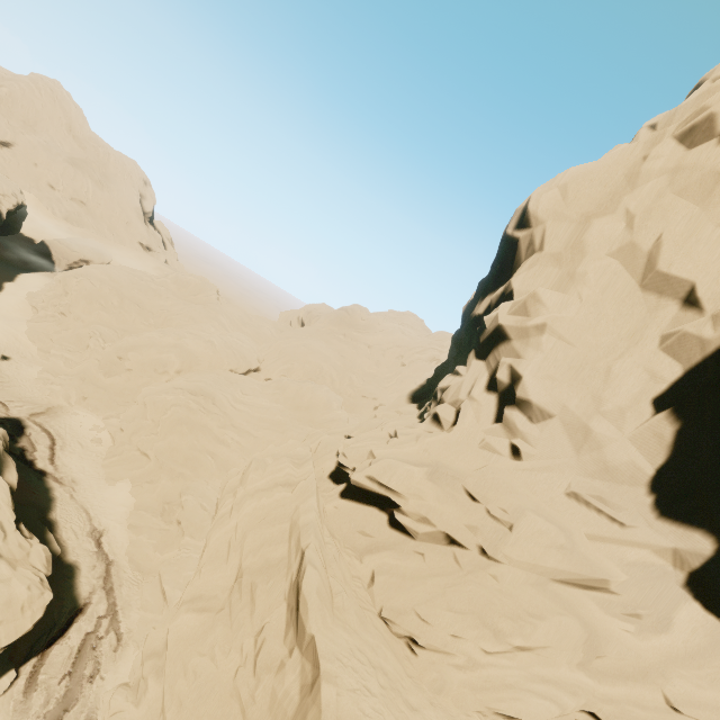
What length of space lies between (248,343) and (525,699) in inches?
1601

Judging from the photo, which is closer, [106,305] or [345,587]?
[345,587]

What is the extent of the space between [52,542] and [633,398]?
3185 cm

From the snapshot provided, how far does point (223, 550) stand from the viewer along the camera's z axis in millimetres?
13391

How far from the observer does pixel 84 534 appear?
25469 mm

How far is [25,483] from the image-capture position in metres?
26.6

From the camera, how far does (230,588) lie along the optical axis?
12531 mm

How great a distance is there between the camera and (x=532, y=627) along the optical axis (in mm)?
10766

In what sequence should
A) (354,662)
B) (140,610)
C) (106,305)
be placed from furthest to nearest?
(106,305), (140,610), (354,662)

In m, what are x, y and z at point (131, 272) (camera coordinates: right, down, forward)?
(-32.19, -12.26, 50.62)

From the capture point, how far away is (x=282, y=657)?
9961mm

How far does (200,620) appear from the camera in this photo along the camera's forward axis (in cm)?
1198

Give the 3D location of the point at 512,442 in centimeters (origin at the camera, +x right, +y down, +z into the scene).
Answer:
(519, 281, 1225)

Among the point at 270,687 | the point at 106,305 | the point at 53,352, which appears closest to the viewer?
the point at 270,687

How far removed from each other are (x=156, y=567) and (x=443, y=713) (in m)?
23.8

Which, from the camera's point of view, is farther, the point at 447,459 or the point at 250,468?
the point at 250,468

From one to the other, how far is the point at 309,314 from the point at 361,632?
5232 centimetres

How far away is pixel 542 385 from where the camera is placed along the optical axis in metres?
11.2

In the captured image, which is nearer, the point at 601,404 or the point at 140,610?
the point at 601,404

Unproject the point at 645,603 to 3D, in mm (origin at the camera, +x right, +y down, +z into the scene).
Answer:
(9407, 8034, 11875)

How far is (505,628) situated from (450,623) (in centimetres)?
171

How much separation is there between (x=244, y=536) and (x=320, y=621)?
17.1 ft

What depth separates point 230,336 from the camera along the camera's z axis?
43.5 metres
